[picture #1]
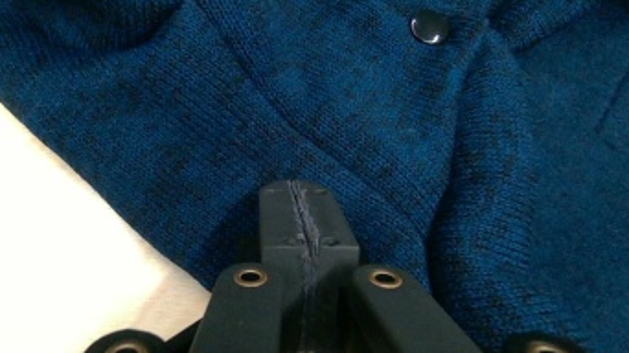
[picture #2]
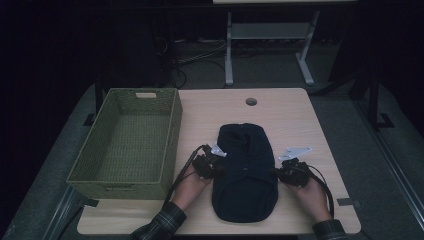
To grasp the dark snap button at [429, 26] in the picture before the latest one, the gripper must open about 1.3 centimeters.
